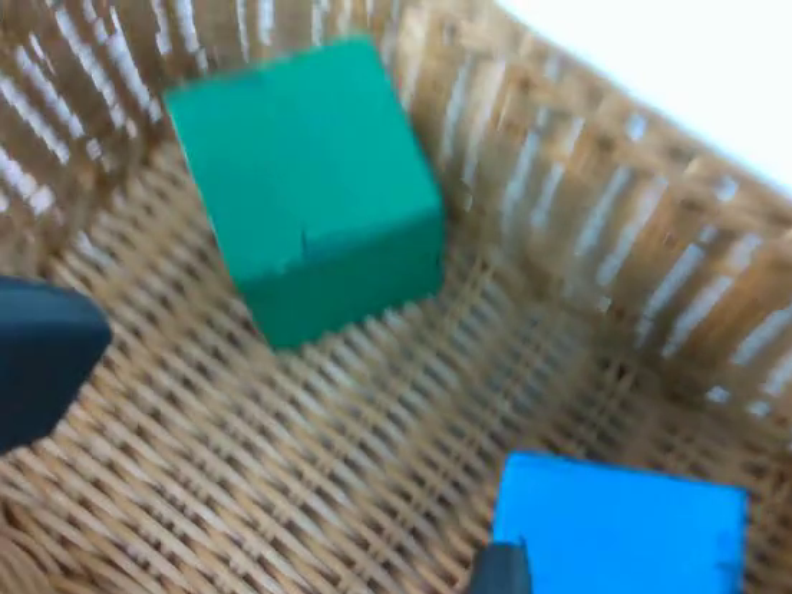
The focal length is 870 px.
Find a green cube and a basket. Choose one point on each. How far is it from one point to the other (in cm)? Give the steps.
Green cube: at (310, 171), depth ~ 19.6 cm
Basket: at (263, 517), depth ~ 22.8 cm
Difference across the image ~ 8.5 cm
Depth difference = 22.8 - 19.6 = 3.2 cm
Straight-line distance = sqrt(difference across the image**2 + depth difference**2) = sqrt(8.5**2 + 3.2**2) = 9.1 cm
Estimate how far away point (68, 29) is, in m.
0.221
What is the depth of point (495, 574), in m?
0.105
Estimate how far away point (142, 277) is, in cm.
24.4
